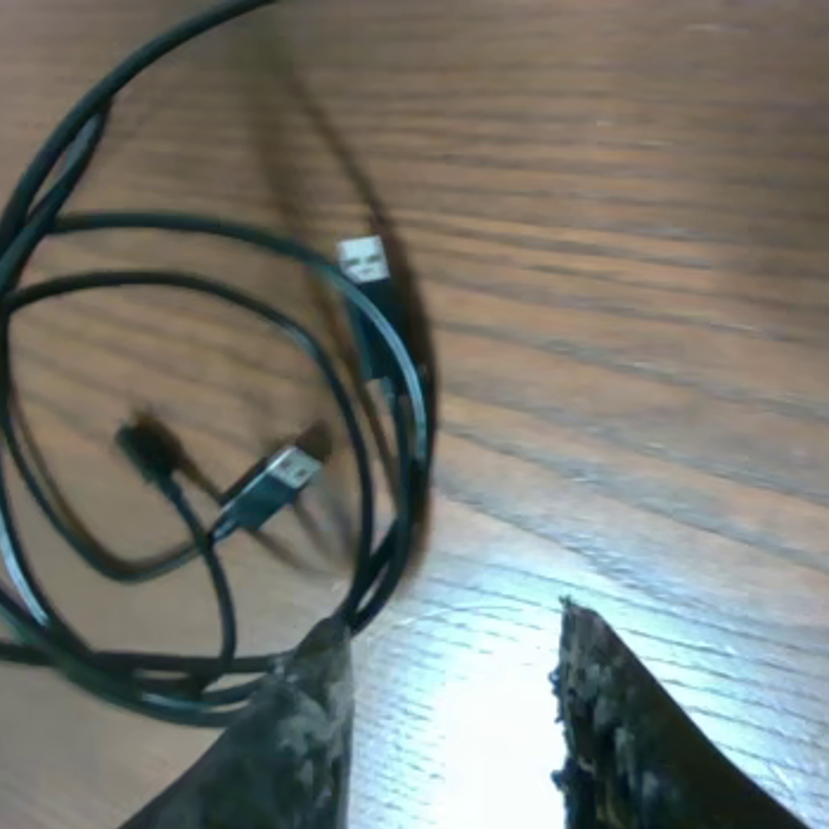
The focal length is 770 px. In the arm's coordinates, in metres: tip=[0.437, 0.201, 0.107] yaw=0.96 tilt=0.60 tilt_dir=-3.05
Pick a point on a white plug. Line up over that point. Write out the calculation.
White plug: at (363, 259)
Where the gripper would land: (618, 565)
Offset right in the image ≈ -0.072 m
Offset up in the image ≈ 0.084 m
Image right, in the arm's axes = (cos(yaw), sin(yaw)) = (cos(0.96), sin(0.96)) = (0.574, 0.819)
Image up, in the arm's axes = (-sin(yaw), cos(yaw)) = (-0.819, 0.574)
Move = offset right × image right + offset up × image up = -0.072 × (0.574, 0.819) + 0.084 × (-0.819, 0.574) = (-0.110, -0.011) m
Goal = tip + move = (0.437, 0.201) + (-0.110, -0.011) = (0.327, 0.190) m
Distance to move = √((-0.110)² + (-0.011)²) = 0.111 m
Lined up to begin with (within 0.02 m)? 0.111 ≥ 0.02, so no
